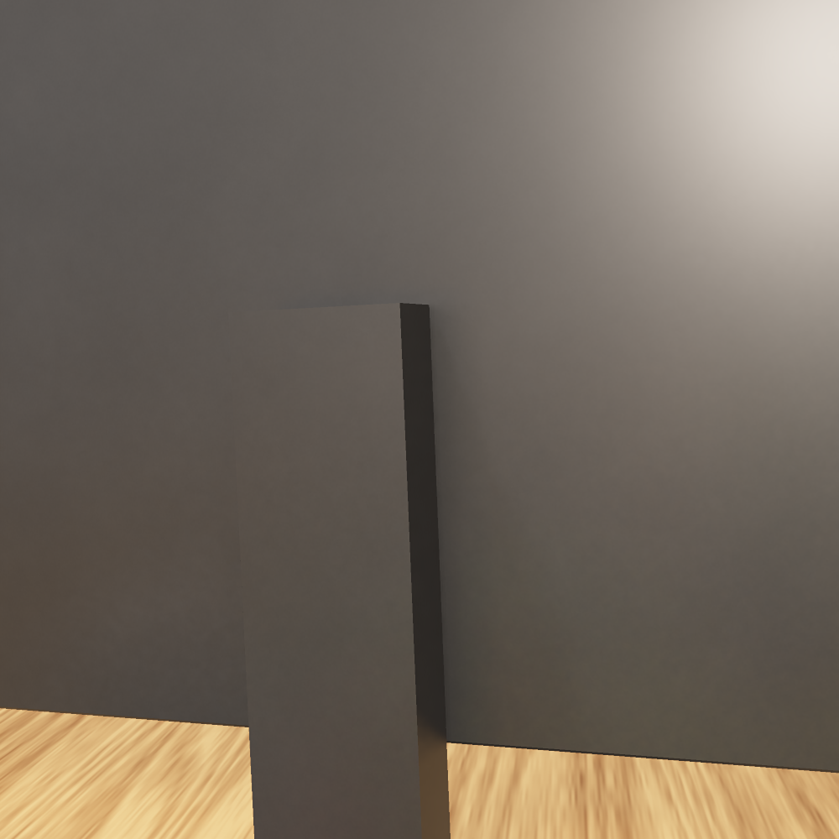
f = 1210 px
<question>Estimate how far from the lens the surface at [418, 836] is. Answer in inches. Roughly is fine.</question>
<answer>14</answer>
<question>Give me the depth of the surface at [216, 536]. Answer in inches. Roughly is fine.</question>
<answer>16</answer>
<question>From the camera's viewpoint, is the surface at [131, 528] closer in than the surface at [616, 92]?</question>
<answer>nope</answer>
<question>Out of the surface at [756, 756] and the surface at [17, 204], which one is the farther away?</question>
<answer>surface at [17, 204]</answer>
